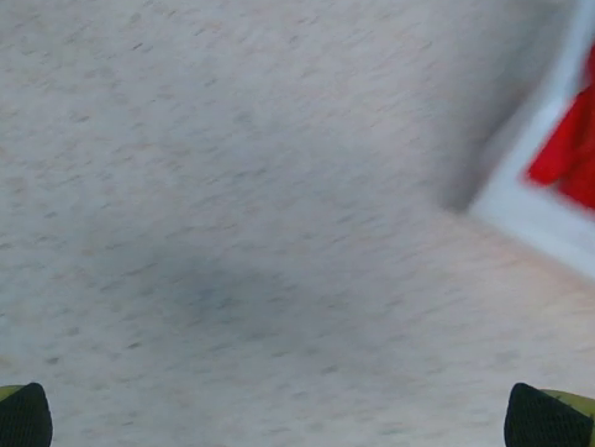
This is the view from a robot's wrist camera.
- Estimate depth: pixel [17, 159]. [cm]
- 24.7cm
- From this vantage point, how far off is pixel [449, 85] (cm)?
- 33.5cm
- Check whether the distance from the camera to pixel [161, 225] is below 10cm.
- no
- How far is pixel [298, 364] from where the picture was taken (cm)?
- 22.7cm
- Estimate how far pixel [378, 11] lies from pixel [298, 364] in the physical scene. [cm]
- 26.2cm
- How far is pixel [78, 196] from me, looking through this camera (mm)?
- 244mm
